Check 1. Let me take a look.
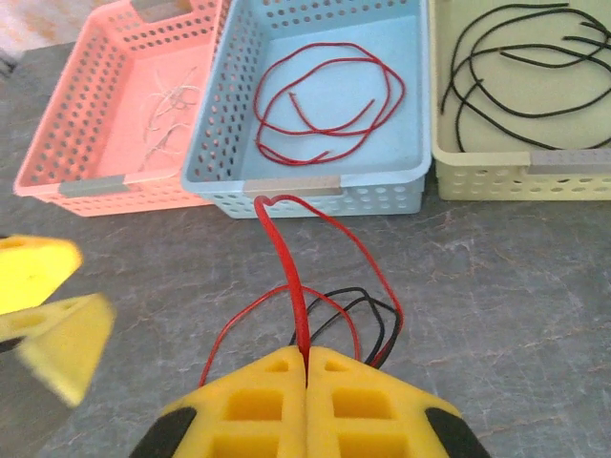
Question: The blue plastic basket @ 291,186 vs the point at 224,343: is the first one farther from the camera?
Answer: No.

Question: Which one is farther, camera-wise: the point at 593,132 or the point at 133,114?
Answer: The point at 133,114.

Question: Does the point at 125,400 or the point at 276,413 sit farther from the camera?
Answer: The point at 125,400.

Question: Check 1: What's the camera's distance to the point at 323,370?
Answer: ~7.8 centimeters.

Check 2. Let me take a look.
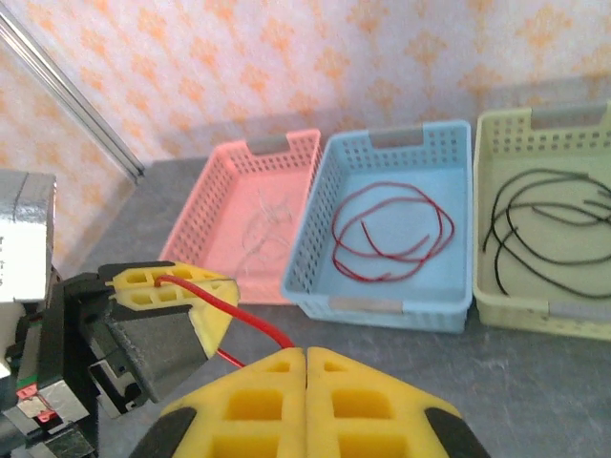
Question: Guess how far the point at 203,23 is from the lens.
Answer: ~58.8 centimeters.

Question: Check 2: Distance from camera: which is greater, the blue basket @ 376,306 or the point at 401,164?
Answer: The point at 401,164.

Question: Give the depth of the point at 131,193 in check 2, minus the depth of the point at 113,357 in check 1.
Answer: 48.4 centimeters.

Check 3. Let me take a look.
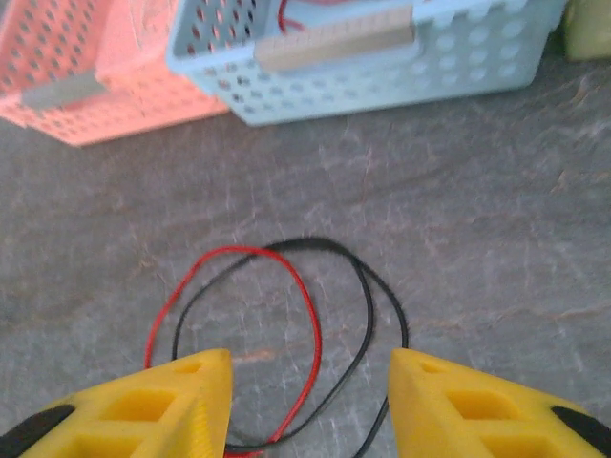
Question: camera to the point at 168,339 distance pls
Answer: ~26.2 centimeters.

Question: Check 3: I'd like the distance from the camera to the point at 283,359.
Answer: ~22.6 centimeters.

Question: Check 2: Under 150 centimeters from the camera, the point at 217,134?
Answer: Yes.

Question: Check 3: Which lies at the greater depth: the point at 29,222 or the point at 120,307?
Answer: The point at 29,222.

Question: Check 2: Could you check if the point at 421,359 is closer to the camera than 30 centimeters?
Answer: No.

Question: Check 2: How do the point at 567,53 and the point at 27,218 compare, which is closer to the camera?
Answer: The point at 27,218.

